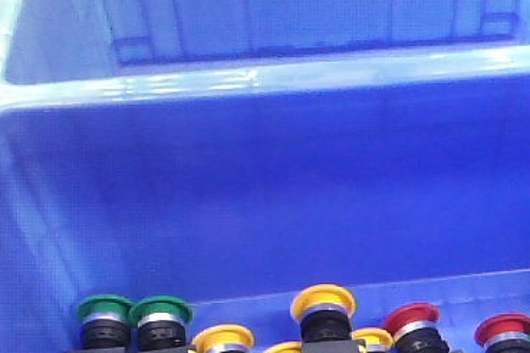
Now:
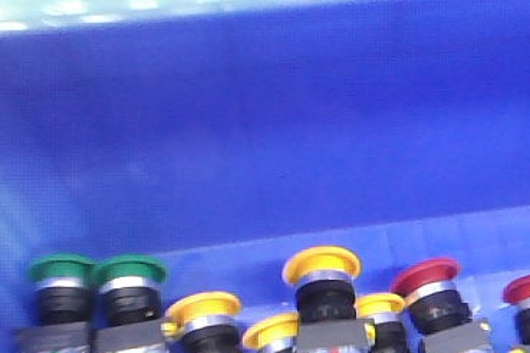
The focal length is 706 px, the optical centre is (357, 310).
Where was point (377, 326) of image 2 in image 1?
[368, 352]
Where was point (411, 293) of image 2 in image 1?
[398, 330]
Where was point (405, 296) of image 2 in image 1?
[393, 333]
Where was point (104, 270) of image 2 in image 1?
[140, 308]
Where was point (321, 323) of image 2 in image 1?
[321, 342]
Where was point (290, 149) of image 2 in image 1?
[300, 210]
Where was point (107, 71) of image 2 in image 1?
[162, 138]
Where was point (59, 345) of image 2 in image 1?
out of view
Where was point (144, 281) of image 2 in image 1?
[173, 317]
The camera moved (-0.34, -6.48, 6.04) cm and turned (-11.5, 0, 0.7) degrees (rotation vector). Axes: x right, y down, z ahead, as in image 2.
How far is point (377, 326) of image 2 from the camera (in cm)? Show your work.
Match in image 1: (368, 352)
Lens distortion: small
With the camera's turn undone = (368, 352) rotated by (11.5, 0, -0.7) degrees = (368, 209)
Parallax in y = 209 - 326 = -117 px
Pixels from centre = 209 - 310 = -101 px
Depth = (focal length * move down - pixels from centre * move ahead) / parallax = (706 * (-6.48) - (-101) * 6.04) / (-117) = (-4574.88 - (-610.04)) / (-117) = -3964.84 / (-117) = 33.9 cm
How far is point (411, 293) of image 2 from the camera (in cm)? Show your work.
Match in image 1: (398, 330)
Lens distortion: small
With the camera's turn undone = (398, 330) rotated by (11.5, 0, -0.7) degrees = (398, 187)
Parallax in y = 187 - 293 = -106 px
Pixels from centre = 187 - 310 = -123 px
Depth = (focal length * move down - pixels from centre * move ahead) / parallax = (706 * (-6.48) - (-123) * 6.04) / (-106) = (-4574.88 - (-742.92)) / (-106) = -3831.96 / (-106) = 36.2 cm
